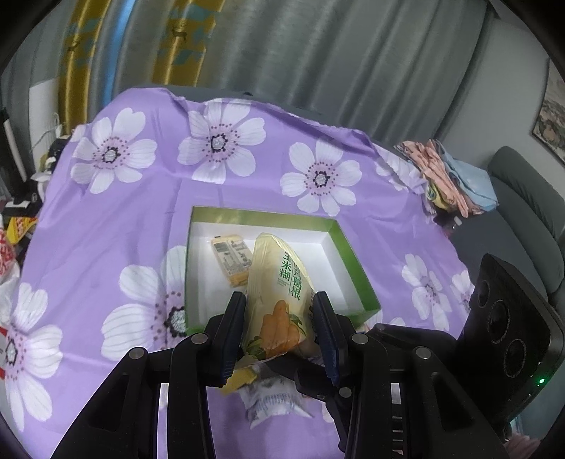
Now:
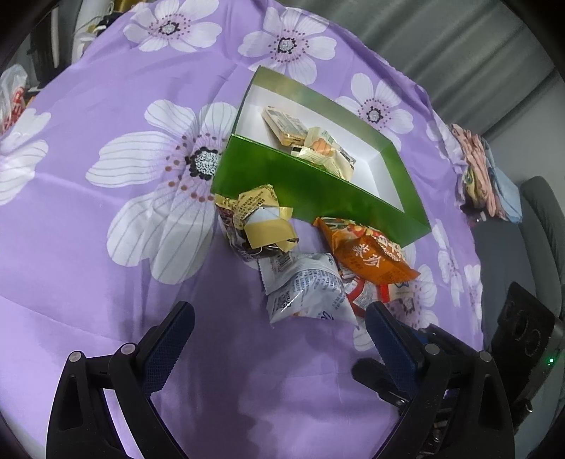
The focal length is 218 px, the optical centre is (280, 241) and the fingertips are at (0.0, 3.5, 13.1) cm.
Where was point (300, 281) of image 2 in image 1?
[261, 404]
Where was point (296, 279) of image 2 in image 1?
[258, 403]
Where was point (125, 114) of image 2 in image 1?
[104, 289]
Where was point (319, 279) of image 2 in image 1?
[272, 401]
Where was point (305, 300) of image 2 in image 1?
[268, 413]
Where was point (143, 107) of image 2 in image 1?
[116, 278]
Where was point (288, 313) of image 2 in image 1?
[259, 421]
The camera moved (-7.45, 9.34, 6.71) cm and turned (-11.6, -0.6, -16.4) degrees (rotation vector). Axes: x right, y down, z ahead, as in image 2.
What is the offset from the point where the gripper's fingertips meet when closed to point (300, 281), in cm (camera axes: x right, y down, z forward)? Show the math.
Same point in image 1: (261, 404)
Lens distortion: too large to triangulate
Estimated depth: about 14.8 cm
Right of the camera = (x - centre x) * depth / focal length = (300 - 280) * 14.8 / 218 = 1.4 cm
Down from the camera = (y - centre y) * depth / focal length = (281 - 241) * 14.8 / 218 = 2.7 cm
From the fingertips = (right, down, depth) - fingertips = (1.4, 2.7, 14.8) - (0.0, 3.5, 13.1) = (1.4, -0.8, 1.7) cm
Would the fingertips close on that exact spot? no
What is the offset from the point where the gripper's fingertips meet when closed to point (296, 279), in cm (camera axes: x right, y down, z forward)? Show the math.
Same point in image 1: (258, 403)
Lens distortion: too large to triangulate
Estimated depth: about 14.9 cm
Right of the camera = (x - centre x) * depth / focal length = (296 - 280) * 14.9 / 218 = 1.1 cm
Down from the camera = (y - centre y) * depth / focal length = (279 - 241) * 14.9 / 218 = 2.6 cm
From the fingertips = (right, down, depth) - fingertips = (1.1, 2.6, 14.9) - (0.0, 3.5, 13.1) = (1.1, -0.9, 1.8) cm
Would the fingertips close on that exact spot? no
